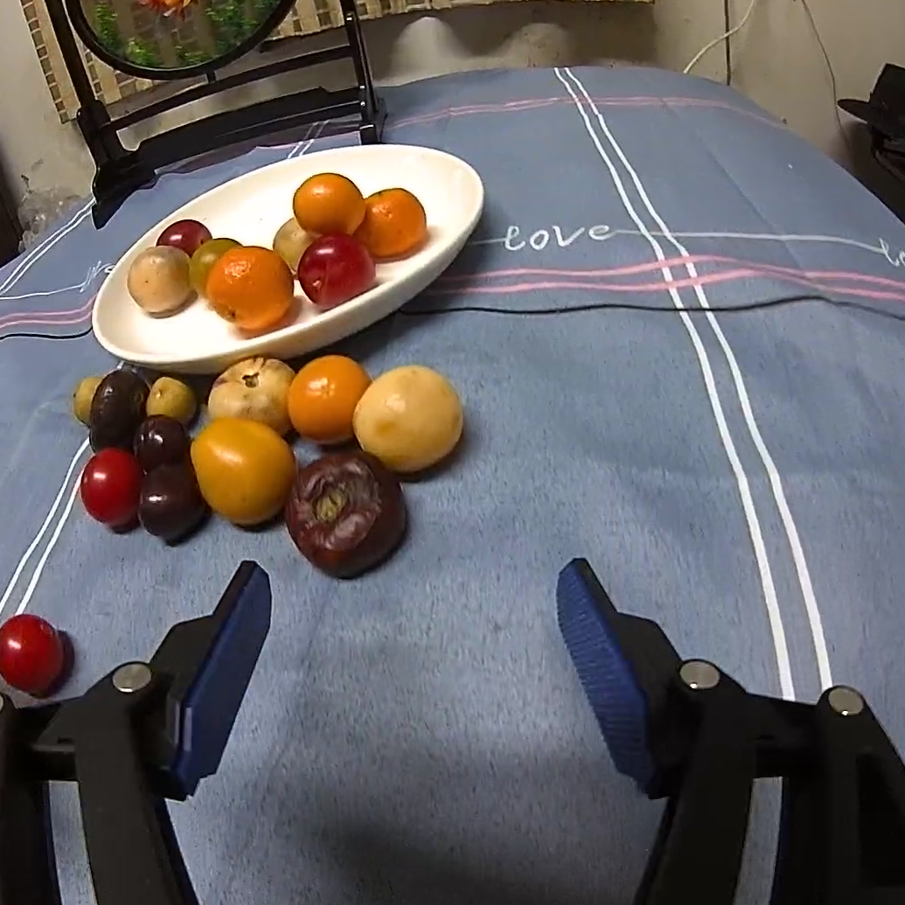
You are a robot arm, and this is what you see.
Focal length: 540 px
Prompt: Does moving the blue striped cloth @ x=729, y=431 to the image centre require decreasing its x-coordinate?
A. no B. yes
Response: B

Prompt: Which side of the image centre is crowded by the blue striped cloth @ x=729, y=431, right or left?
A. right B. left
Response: A

